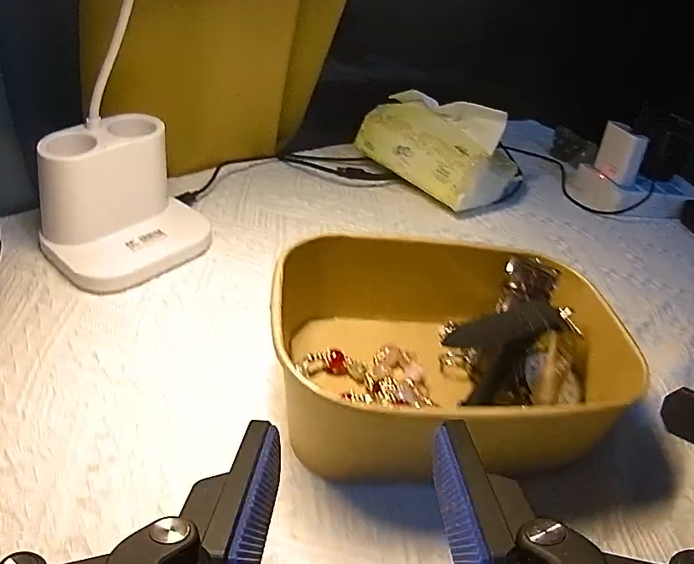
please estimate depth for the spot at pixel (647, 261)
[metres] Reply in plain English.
Seen from the camera, the spot at pixel (647, 261) lies at a depth of 0.41 m.
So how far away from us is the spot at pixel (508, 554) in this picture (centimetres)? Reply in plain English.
From the viewpoint of this photo, the spot at pixel (508, 554) is 7 cm away.
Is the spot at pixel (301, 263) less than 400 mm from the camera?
Yes
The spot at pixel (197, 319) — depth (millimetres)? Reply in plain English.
From the lens, the spot at pixel (197, 319) is about 273 mm away.
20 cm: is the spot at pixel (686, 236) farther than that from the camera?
Yes
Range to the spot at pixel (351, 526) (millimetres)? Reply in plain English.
The spot at pixel (351, 526) is at a depth of 186 mm.
